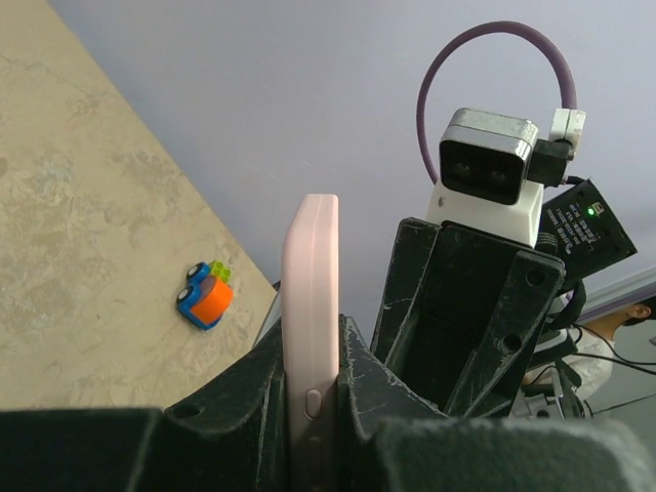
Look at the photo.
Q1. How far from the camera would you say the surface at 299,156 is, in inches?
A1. 28.5

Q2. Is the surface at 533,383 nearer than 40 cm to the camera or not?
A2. no

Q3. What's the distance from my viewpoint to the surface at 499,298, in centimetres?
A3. 20.7

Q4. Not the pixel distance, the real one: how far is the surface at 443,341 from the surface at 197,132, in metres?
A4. 0.614

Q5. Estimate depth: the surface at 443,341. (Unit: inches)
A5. 9.3

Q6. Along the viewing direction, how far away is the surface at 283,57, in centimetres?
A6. 66.1

